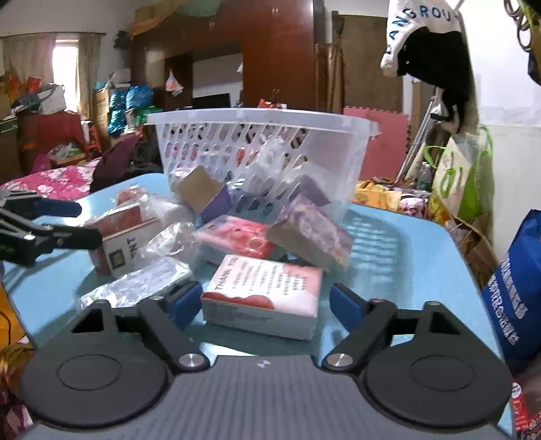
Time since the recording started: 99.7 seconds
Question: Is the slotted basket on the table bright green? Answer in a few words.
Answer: No, it is white.

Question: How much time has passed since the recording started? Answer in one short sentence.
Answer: 99.7 seconds have passed since the recording started.

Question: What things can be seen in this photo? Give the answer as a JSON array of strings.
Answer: ["black gripper fingers", "white slotted basket", "blue table", "small boxes and packets", "dark brown wooden furniture", "bags", "curtain"]

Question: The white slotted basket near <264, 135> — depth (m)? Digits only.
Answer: 0.221

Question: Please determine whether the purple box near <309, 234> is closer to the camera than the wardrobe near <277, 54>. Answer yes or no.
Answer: yes

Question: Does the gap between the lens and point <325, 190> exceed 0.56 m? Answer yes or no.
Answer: no

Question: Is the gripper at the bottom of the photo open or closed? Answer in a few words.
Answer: It is open.

